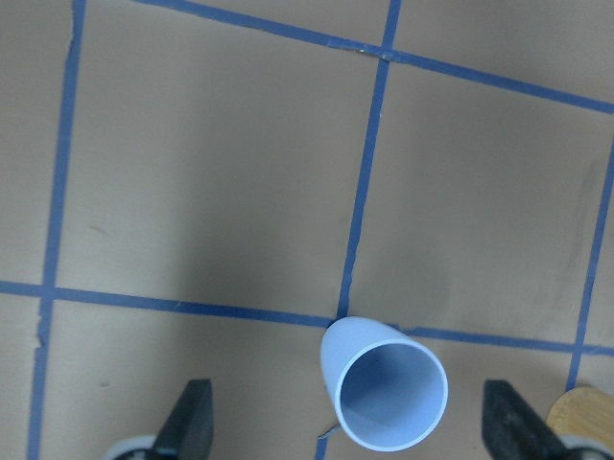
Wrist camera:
The camera's distance to the point at x=387, y=356 comes out to 38.7 centimeters.
The point at x=517, y=416 appears at a camera distance of 12.1 centimeters.
In this photo, of the point at x=578, y=221 and the point at x=157, y=86, the one closer to the camera is the point at x=157, y=86.
Going straight from the point at x=157, y=86 to the point at x=578, y=221 covers 39.6 centimeters.
The camera is separated from the point at x=458, y=135 by 39.5 centimeters.
The point at x=364, y=277 appears at a camera distance of 39.3 centimeters.
The distance from the camera to the point at x=278, y=418 is 39.2 centimeters.
